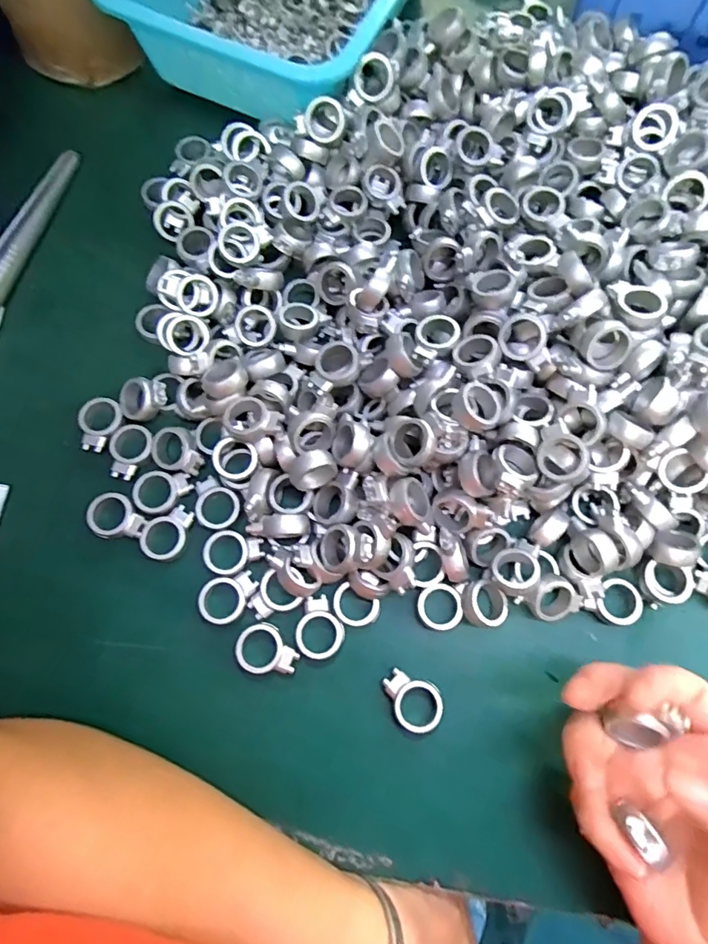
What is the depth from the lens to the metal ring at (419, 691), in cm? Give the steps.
Edge pixels: (407, 675), (407, 733)
Actual size across the line of sight ≈ 3.2 cm
Apparent size = 733 - 675 = 58 px
Focal length ≈ 500 px
Distance = focal length × actual size / apparent size = 500 × 3.2 / 58 = 27.6 cm
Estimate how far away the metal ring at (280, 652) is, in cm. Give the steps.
Edge pixels: (234, 654), (298, 654)
Actual size across the line of sight ≈ 3.5 cm
Apparent size = 298 - 234 = 64 px
Distance = focal length × actual size / apparent size = 500 × 3.5 / 64 = 27.3 cm
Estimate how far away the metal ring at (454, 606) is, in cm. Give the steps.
Edge pixels: (440, 583), (440, 631)
Actual size across the line of sight ≈ 2.8 cm
Apparent size = 631 - 583 = 48 px
Distance = focal length × actual size / apparent size = 500 × 2.8 / 48 = 29.2 cm
